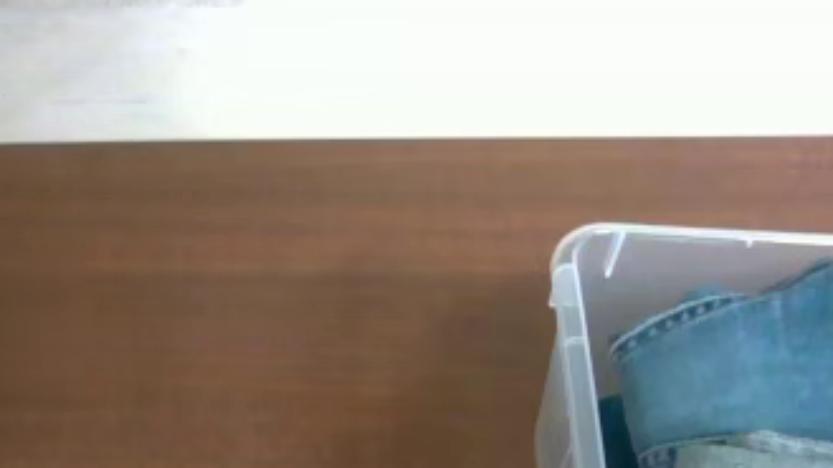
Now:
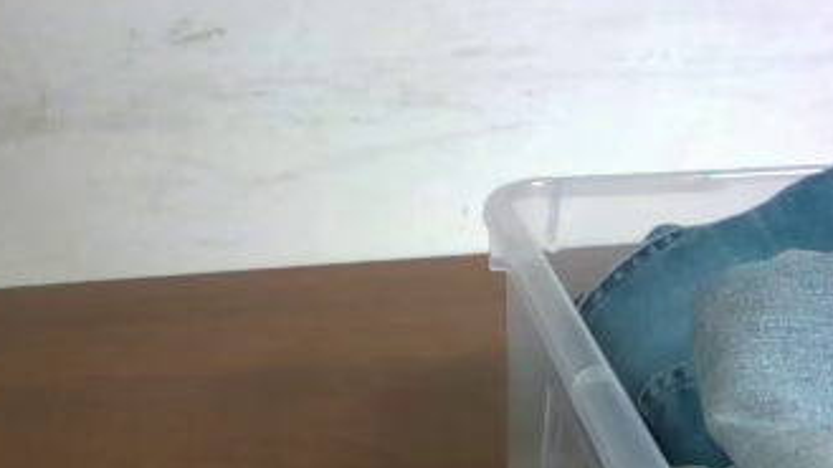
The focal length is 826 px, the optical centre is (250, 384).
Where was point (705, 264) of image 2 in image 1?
[723, 345]
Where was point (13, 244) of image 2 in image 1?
[107, 103]
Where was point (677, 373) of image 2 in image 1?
[670, 451]
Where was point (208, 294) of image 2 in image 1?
[292, 170]
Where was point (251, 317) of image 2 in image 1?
[332, 206]
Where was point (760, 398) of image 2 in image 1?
out of view
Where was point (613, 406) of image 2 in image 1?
out of view
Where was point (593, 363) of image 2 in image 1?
out of view
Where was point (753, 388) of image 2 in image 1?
out of view
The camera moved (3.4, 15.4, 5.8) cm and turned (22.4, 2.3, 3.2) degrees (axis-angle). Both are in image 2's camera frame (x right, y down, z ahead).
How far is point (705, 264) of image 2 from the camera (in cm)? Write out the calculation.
In image 1: (723, 345)
Lens distortion: small
With the camera's turn undone = (723, 345) rotated by (-22.4, -2.3, -3.2) degrees = (710, 649)
Shift in y = 649 - 264 = 385 px
Pixels from centre = 649 - 384 = 265 px
Depth = (focal length · move down - pixels from centre · move ahead) / shift = (826 · 15.4 - 265 · 5.8) / 385 = (12720.4 - 1537) / 385 = 11183.4 / 385 = 29.0 cm
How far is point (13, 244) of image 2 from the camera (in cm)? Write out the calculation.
In image 1: (107, 103)
Lens distortion: small
With the camera's turn undone = (107, 103) rotated by (-22.4, -2.3, -3.2) degrees = (74, 444)
Shift in y = 444 - 244 = 200 px
Pixels from centre = 444 - 384 = 60 px
Depth = (focal length · move down - pixels from centre · move ahead) / shift = (826 · 15.4 - 60 · 5.8) / 200 = (12720.4 - 348) / 200 = 12372.4 / 200 = 61.9 cm
